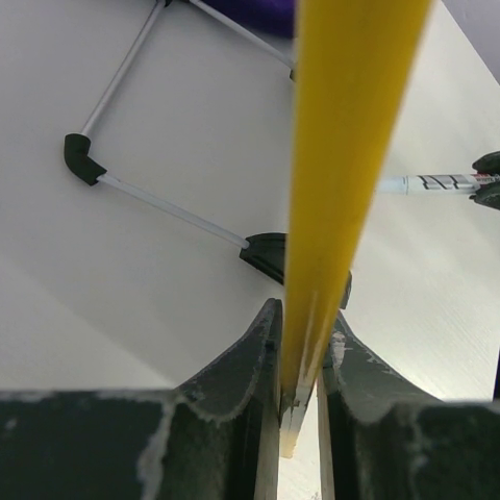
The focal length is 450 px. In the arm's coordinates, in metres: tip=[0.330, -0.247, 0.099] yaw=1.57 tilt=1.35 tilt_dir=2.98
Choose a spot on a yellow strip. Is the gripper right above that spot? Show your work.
Yellow strip: at (357, 33)
Spot straight below the gripper: (184, 354)
Offset right in the image: about -0.064 m, after correcting for the viewing angle (in raw pixels, the point is right of the landing spot)
Offset up in the image: about -0.012 m, after correcting for the viewing angle (in raw pixels, the point is above the landing spot)
Image right, in the arm's axes = (cos(yaw), sin(yaw)) = (cos(1.57), sin(1.57)) = (0.001, 1.000)
Image up, in the arm's axes = (-sin(yaw), cos(yaw)) = (-1.000, 0.001)
Move = offset right * image right + offset up * image up = -0.064 * (0.001, 1.000) + (-0.012) * (-1.000, 0.001) = (0.012, -0.064) m
Target = tip + move = (0.330, -0.247) + (0.012, -0.064) = (0.342, -0.311) m
Length of the move = sqrt(0.012^2 + (-0.064)^2) = 0.065 m
Lined up (within 0.02 m)? 0.065 >= 0.02, so no
